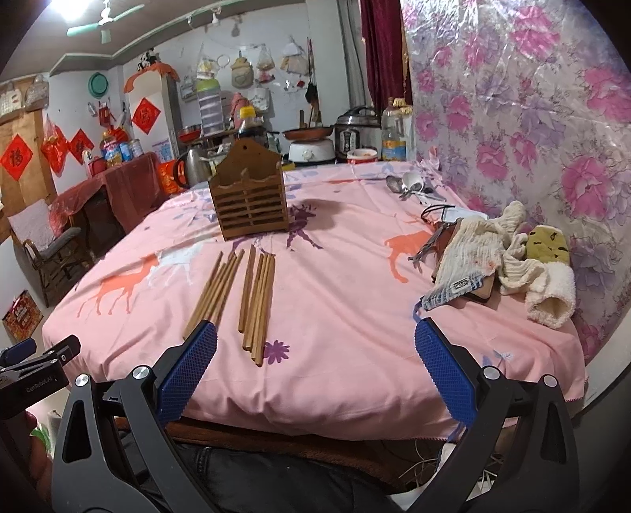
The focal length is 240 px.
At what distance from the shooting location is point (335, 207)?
0.552 m

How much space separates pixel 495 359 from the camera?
18.3cm

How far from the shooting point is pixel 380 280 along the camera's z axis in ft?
1.062

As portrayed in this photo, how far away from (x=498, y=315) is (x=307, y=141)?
103.1 centimetres

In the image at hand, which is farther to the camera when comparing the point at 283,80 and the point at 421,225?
the point at 283,80

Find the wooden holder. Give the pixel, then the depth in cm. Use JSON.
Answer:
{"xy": [247, 203], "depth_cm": 46.0}

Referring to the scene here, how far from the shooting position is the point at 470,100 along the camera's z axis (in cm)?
41.5

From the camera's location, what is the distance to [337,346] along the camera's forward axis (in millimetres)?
242

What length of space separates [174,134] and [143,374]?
2876 mm

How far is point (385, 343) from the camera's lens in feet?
0.774

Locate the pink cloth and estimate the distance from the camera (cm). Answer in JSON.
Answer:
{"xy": [335, 316], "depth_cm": 28.0}

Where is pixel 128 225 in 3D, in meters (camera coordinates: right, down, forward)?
(-1.539, -0.224, 1.548)

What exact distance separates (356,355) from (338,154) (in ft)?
3.409

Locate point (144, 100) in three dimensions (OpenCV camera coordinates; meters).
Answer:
(-1.885, -1.673, 1.759)

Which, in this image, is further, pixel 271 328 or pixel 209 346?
pixel 271 328

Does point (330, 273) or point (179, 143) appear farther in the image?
point (179, 143)

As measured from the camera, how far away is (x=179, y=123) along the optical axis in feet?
7.221

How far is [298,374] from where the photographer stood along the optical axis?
0.711 ft

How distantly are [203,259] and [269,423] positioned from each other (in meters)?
0.331
